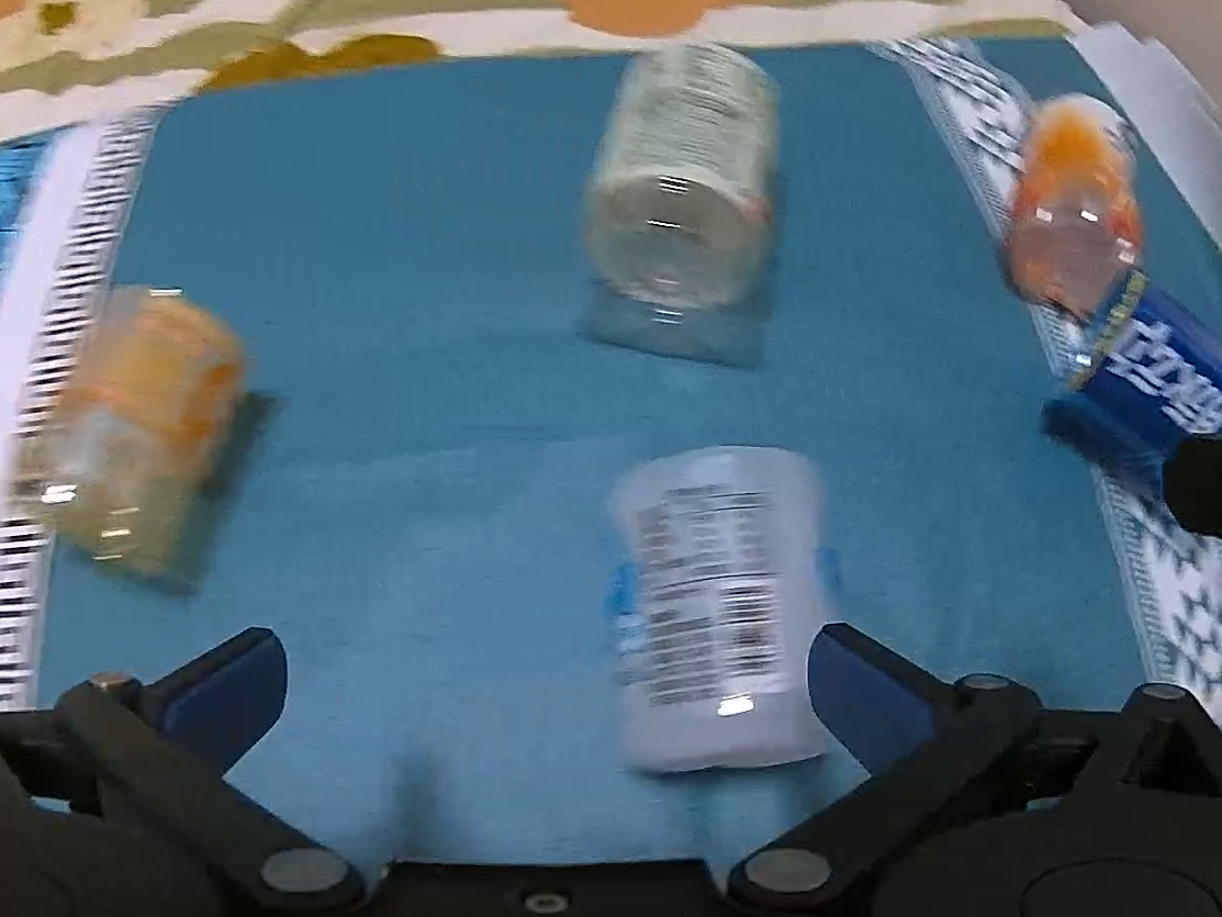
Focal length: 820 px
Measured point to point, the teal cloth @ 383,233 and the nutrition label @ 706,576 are 8.0 inches apart.
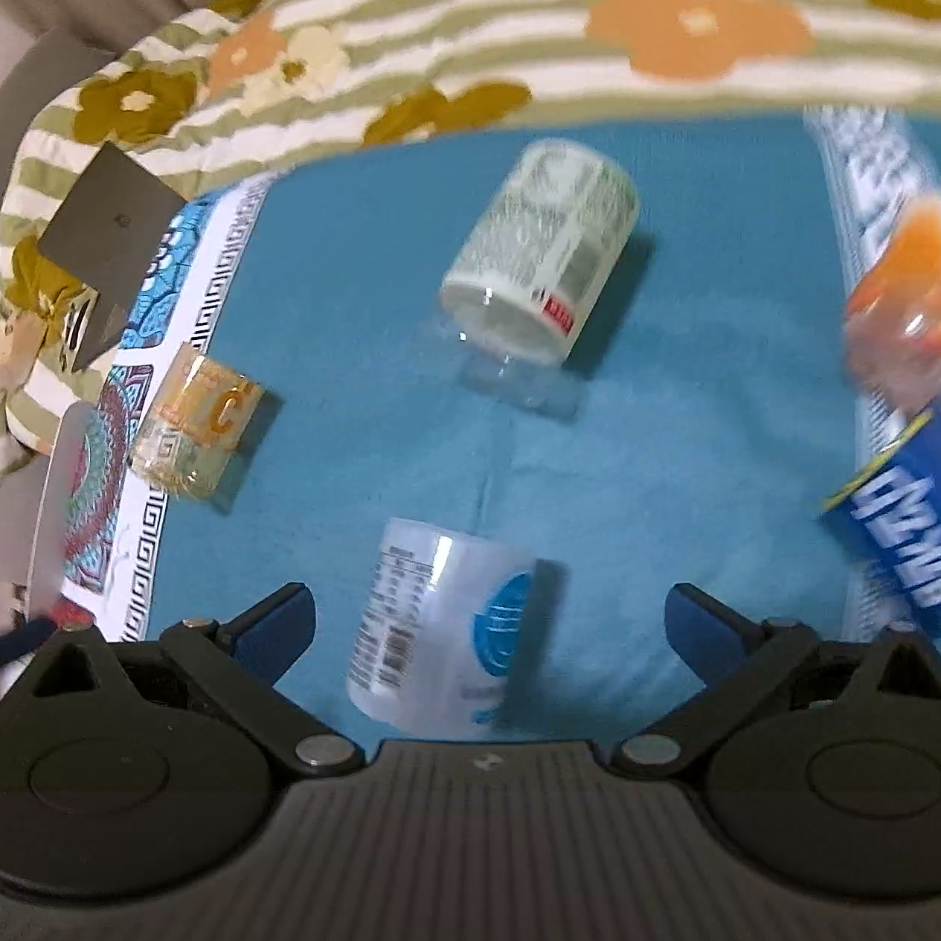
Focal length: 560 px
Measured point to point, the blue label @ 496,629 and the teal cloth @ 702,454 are 4.4 inches apart.
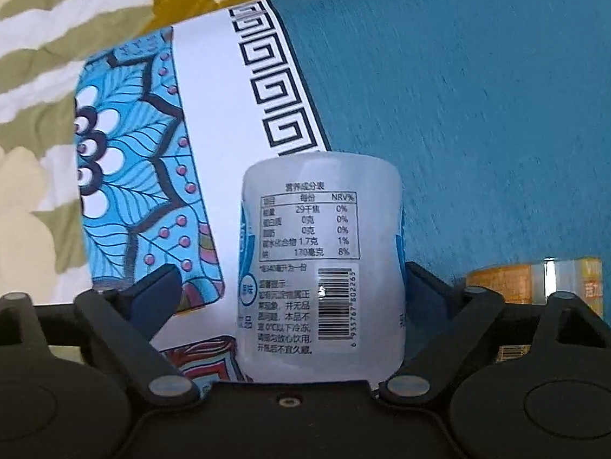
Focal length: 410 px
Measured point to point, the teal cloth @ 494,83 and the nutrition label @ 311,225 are 5.9 inches apart.
